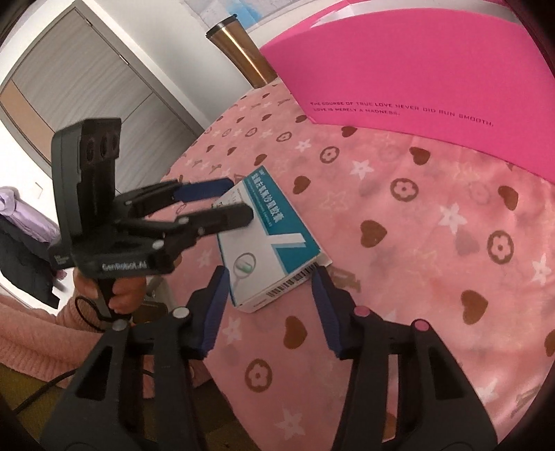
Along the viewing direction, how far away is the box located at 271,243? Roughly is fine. 5 in.
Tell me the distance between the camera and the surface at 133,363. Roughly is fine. 2 in.
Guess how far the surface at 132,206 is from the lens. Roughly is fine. 6 in.
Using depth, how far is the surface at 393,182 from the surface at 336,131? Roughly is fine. 4 in.
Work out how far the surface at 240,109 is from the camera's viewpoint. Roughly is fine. 16 in.
